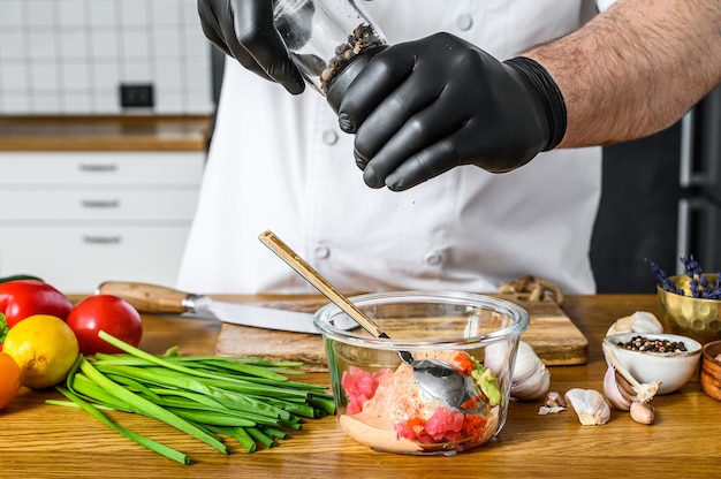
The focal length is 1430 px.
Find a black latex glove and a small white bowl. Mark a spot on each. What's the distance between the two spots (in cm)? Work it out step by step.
Black latex glove: pixel (447, 112), depth ≈ 100.0 cm
Small white bowl: pixel (657, 360), depth ≈ 108.1 cm
Gap in the image plane ≈ 24.4 cm
Depth gap = 108.1 - 100.0 = 8.1 cm
Straight-line distance = √(gap in the image plane² + depth gap²) = √(24.4² + 8.1²) = 25.7 cm
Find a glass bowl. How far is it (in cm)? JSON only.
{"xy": [393, 384], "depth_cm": 100.0}
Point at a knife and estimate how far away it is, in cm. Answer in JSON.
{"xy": [211, 306], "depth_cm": 129.0}
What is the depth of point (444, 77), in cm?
100.0
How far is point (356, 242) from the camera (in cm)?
142.8
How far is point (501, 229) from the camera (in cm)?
144.6
